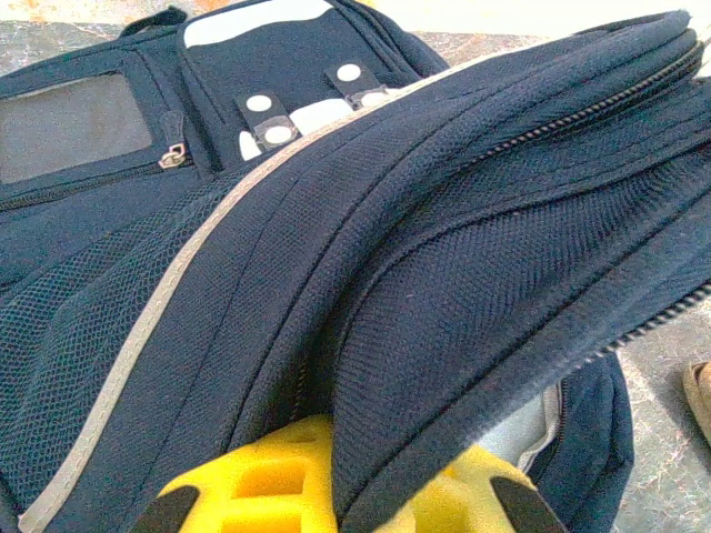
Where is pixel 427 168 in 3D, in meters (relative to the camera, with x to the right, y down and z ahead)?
(0.013, -0.017, 0.076)

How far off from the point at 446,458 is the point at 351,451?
0.049ft

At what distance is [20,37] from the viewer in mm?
358

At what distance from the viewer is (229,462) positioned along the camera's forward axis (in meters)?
0.069

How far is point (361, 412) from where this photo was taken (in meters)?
0.066

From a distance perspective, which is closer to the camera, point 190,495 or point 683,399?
point 190,495

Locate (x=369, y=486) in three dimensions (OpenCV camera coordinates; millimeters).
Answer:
(3, 30, 60)

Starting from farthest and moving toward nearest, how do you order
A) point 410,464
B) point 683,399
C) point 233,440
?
point 683,399 > point 233,440 > point 410,464

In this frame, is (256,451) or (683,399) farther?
(683,399)

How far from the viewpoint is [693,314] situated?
0.384 m

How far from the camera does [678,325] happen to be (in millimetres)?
375

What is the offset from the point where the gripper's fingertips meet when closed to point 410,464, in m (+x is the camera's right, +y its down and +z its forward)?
(0.007, -0.009, -0.038)

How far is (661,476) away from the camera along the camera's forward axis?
1.032 ft

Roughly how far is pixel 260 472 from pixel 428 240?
46 mm

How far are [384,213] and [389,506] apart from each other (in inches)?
1.78

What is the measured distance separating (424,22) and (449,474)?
504 mm

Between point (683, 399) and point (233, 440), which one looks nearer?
point (233, 440)

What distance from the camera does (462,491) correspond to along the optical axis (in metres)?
0.059

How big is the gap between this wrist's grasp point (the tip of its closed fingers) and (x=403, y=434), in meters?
0.037

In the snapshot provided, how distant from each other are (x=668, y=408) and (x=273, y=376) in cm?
38.1

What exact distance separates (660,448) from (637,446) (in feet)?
0.066

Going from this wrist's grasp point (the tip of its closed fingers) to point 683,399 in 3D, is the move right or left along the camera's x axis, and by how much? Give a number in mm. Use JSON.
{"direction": "right", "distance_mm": 265}

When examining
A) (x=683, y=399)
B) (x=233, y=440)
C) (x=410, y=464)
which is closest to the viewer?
(x=410, y=464)

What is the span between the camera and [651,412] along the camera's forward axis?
33.5 centimetres

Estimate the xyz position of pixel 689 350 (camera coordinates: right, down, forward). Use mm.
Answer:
(287, 70, 366)

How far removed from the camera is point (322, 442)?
7.4 cm
